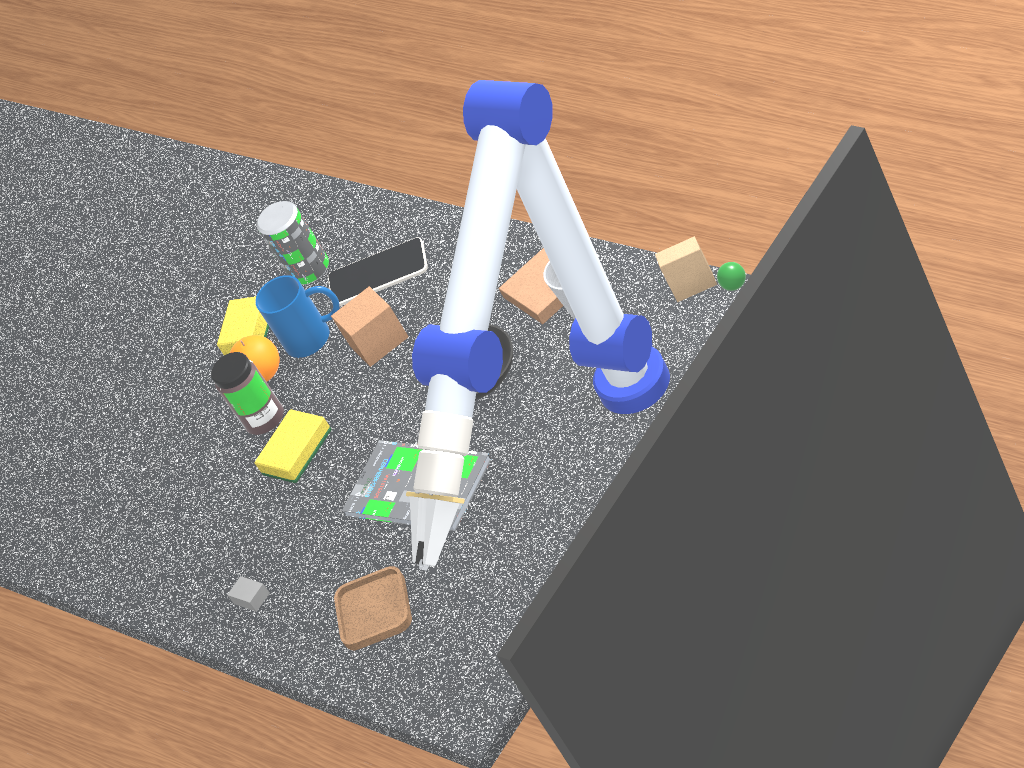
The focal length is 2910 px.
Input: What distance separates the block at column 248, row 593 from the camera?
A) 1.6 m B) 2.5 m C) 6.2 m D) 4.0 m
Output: D)
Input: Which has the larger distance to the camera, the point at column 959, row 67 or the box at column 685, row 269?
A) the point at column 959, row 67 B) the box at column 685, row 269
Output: A)
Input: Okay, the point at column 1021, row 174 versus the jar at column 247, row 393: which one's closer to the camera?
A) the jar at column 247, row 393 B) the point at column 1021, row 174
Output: A)
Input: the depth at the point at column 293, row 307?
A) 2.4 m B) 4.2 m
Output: B)
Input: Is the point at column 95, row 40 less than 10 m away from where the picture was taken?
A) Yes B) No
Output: A)
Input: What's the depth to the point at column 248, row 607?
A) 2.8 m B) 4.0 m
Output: B)
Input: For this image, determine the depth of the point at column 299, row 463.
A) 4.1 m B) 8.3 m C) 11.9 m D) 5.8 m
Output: A)
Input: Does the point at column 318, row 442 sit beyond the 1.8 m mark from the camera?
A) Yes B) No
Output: A)
